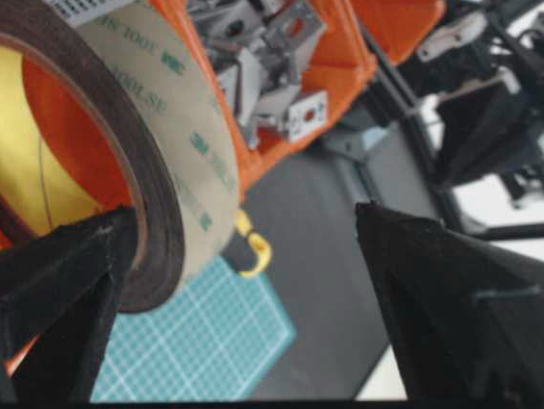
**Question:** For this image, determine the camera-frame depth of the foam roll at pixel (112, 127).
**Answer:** Roughly 6.3 in.

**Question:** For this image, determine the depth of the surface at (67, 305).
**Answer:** Roughly 4.6 in.

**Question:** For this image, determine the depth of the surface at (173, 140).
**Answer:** Roughly 6.2 in.

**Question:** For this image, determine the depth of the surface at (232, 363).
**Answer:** Roughly 23.7 in.

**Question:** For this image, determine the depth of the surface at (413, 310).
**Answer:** Roughly 5.4 in.

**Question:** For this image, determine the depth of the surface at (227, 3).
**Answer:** Roughly 11.2 in.

